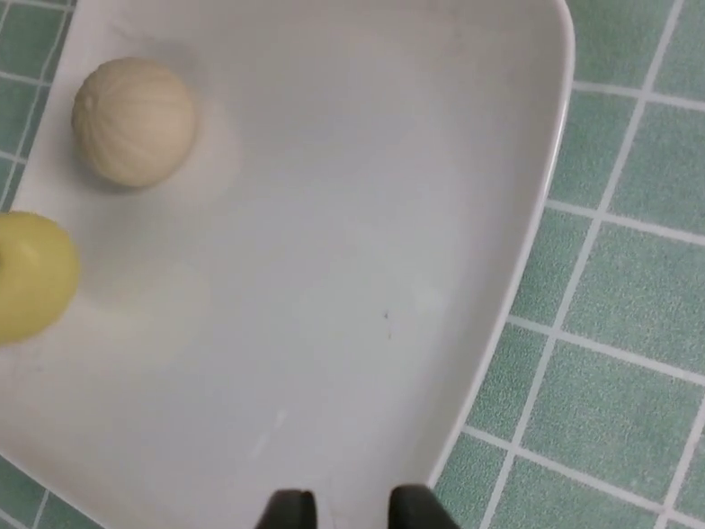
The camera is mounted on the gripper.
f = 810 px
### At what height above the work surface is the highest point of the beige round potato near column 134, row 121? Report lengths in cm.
about 5.0 centimetres

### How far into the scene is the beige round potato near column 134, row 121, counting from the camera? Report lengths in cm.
about 32.6 centimetres

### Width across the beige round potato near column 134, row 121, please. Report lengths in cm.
about 5.0 centimetres

